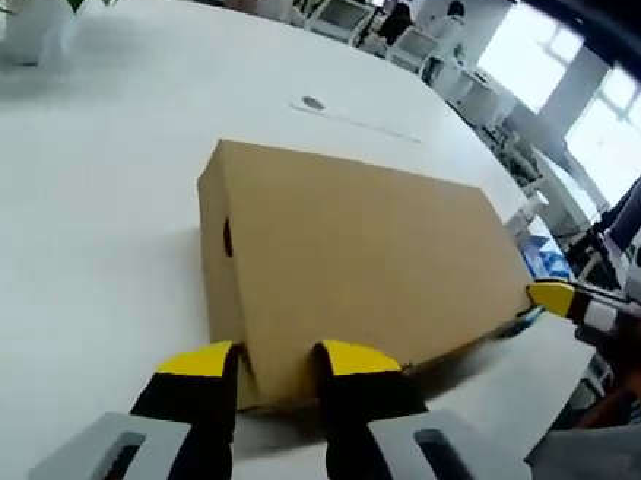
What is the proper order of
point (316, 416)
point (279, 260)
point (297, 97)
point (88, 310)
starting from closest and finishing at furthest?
1. point (279, 260)
2. point (88, 310)
3. point (316, 416)
4. point (297, 97)

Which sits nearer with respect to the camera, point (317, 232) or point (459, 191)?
point (317, 232)

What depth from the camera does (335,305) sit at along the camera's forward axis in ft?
0.459

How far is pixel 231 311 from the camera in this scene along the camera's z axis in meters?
0.131

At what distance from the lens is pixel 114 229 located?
0.205 m

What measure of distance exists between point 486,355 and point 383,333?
0.828 feet

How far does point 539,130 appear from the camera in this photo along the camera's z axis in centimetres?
324.2

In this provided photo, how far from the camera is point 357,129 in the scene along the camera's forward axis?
1.628 feet

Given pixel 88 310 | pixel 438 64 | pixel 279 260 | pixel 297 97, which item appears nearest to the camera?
pixel 279 260

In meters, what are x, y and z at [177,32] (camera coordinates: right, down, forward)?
(-0.287, -0.428, 0.482)

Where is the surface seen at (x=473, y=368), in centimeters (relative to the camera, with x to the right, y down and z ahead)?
(17.0, 14.2, 28.7)

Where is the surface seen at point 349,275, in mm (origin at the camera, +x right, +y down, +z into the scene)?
(15, 17, 153)

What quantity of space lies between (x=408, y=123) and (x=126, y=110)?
56.5 cm

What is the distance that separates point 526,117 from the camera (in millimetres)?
3425

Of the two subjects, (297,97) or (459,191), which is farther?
(297,97)

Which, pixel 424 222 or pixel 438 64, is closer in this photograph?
pixel 424 222

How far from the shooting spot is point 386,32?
272.7 centimetres

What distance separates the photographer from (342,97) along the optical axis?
1.860 feet

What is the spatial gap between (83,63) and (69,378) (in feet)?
1.451

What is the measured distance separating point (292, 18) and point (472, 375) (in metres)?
2.872

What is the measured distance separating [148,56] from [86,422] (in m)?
0.513

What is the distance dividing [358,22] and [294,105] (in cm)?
232.2

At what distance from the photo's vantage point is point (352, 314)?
0.465ft
